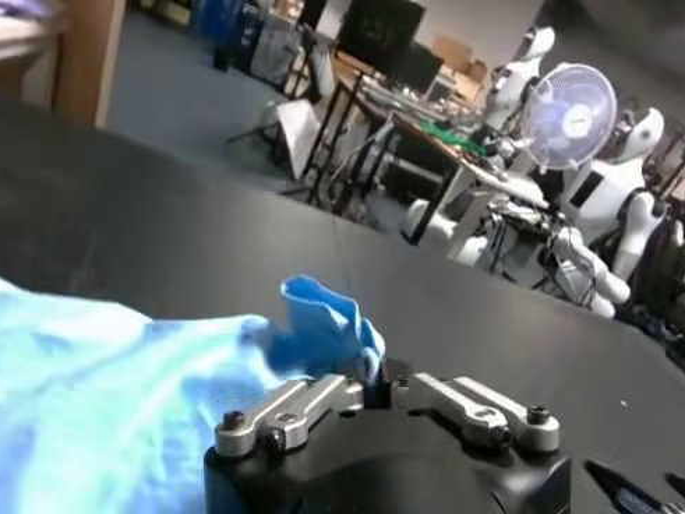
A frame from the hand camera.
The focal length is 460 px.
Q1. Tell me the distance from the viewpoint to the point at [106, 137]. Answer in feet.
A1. About 1.8 feet

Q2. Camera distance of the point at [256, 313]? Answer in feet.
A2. About 1.2 feet

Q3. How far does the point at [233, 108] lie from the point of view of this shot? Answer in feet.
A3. About 13.6 feet

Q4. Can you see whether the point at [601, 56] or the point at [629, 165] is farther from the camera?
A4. The point at [601, 56]

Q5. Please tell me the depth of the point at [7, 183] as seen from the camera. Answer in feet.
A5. About 1.3 feet

